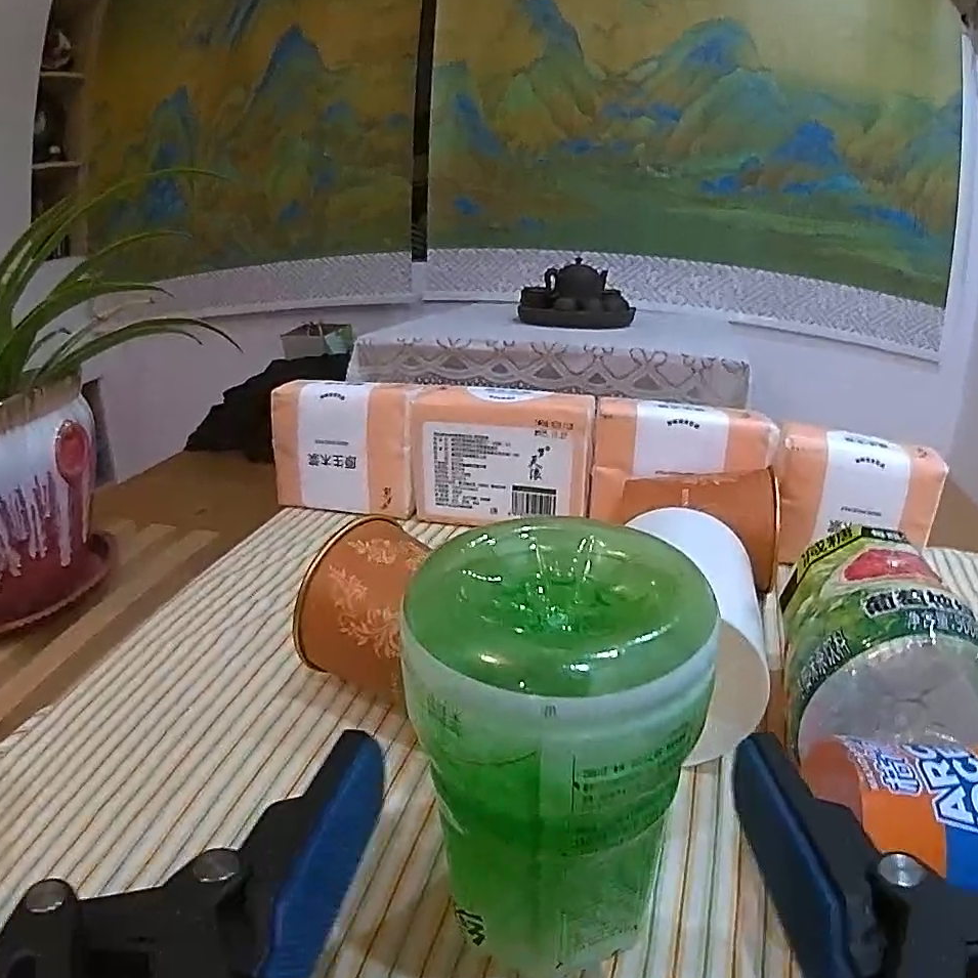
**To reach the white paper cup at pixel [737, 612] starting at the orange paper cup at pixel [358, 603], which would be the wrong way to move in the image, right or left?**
left

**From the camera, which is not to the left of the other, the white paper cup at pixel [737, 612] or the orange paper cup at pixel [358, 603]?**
the white paper cup

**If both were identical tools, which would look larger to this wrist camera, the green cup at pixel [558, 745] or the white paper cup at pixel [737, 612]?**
the green cup

